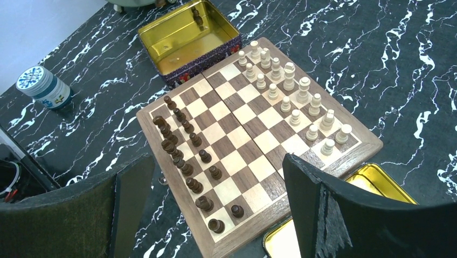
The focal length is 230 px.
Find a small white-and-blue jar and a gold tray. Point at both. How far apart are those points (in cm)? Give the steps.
Small white-and-blue jar: at (39, 83), depth ≈ 45.8 cm
Gold tray: at (177, 42), depth ≈ 52.2 cm
Difference across the image ≈ 28.0 cm
Depth difference = 52.2 − 45.8 = 6.4 cm
Distance = √(difference across the image² + depth difference²) = √(28.0² + 6.4²) = 28.7 cm
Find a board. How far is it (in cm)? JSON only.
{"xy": [246, 131], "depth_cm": 36.5}
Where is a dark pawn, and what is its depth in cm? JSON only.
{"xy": [194, 185], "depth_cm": 31.8}
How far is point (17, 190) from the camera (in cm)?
41.7
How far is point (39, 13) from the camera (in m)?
0.60
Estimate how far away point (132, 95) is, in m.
0.48
